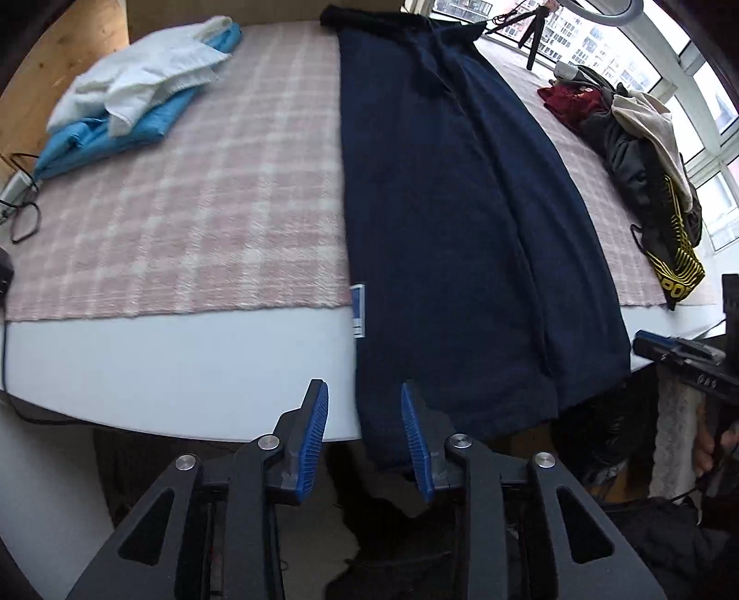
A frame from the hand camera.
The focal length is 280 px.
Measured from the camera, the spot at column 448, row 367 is 15.8 cm away.
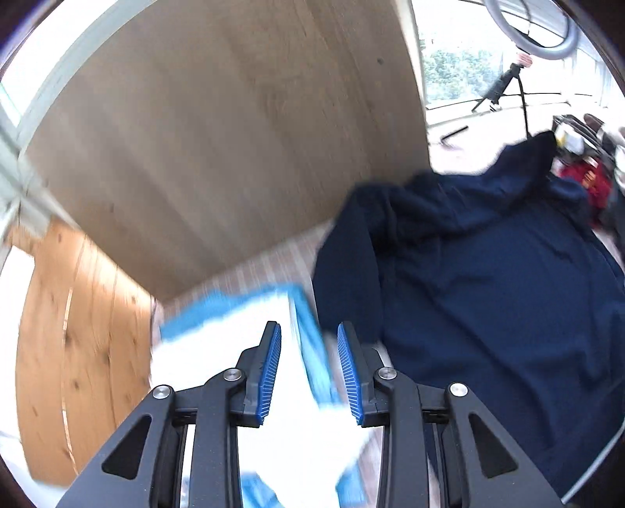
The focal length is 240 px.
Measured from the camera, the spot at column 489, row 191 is 26.8 cm away.
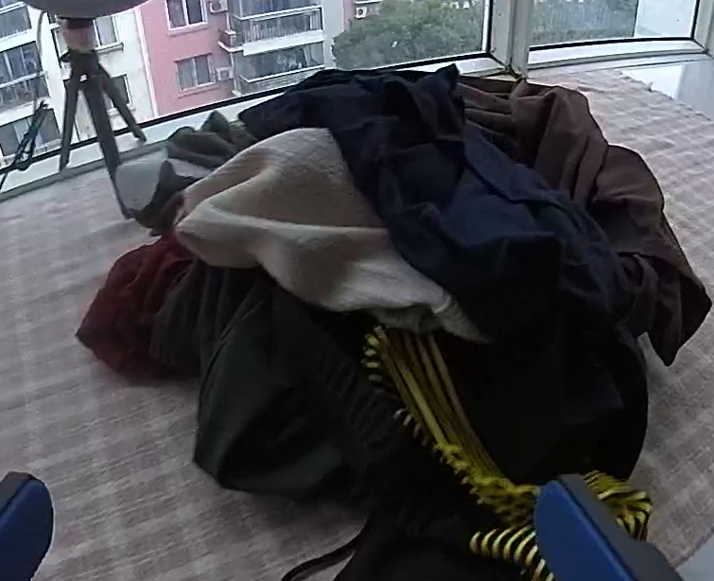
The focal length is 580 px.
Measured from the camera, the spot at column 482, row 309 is 28.8 cm away.
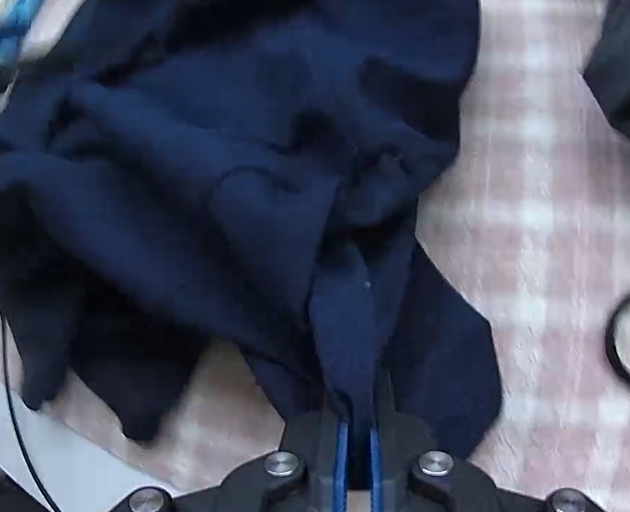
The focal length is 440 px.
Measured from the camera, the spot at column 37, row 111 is 21.4 cm away.
